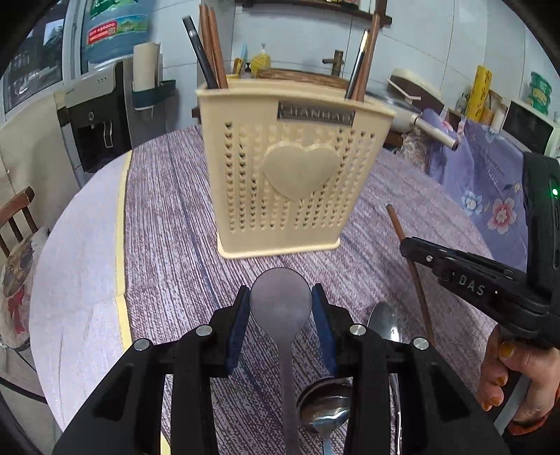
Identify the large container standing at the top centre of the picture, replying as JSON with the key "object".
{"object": "utensil holder"}
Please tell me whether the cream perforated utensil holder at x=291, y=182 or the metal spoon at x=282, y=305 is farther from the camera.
The cream perforated utensil holder
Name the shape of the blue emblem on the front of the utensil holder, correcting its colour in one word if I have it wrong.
Cream
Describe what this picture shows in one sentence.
A kitchen table with a patterned cloth holds a cream perforated container and several metal spoons, with black gripper fingers at the bottom and a hand holding a black device at the right.
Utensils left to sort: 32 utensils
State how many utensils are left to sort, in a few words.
32 utensils
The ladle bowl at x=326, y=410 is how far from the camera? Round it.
10 cm
